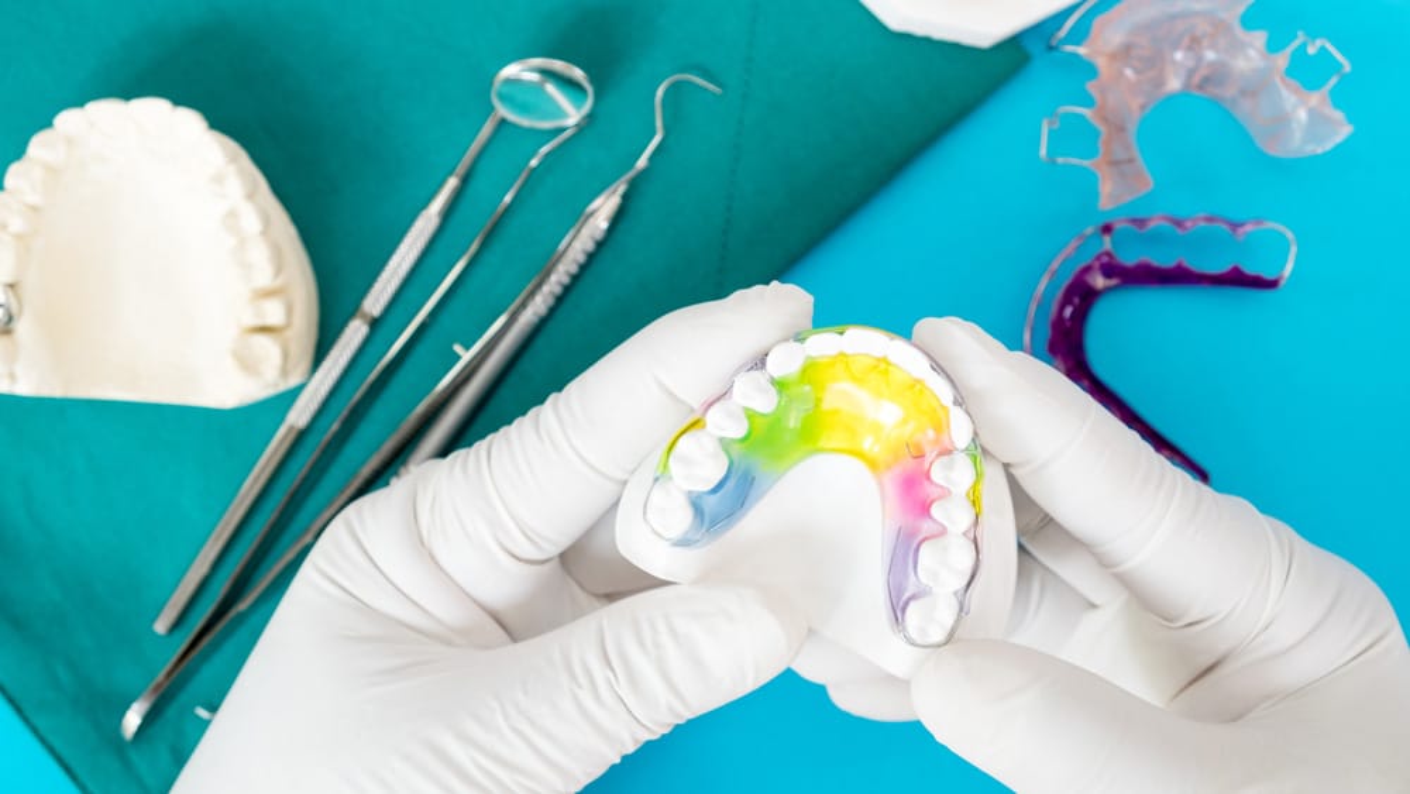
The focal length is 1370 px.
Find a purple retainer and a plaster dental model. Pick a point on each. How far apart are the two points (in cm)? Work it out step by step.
Purple retainer: at (1134, 274), depth ≈ 31.0 cm
Plaster dental model: at (836, 497), depth ≈ 24.0 cm
Difference in the image plane ≈ 8.7 cm
Depth difference = 31.0 - 24.0 = 7.0 cm
Distance = √(difference in the image plane² + depth difference²) = √(8.7² + 7.0²) = 11.2 cm
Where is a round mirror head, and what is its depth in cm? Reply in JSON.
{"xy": [543, 93], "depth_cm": 31.1}
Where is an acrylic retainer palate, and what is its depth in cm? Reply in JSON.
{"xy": [862, 426], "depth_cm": 23.9}
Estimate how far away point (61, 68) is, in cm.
31.1
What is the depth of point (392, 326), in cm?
30.7
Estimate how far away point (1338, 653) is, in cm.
25.6
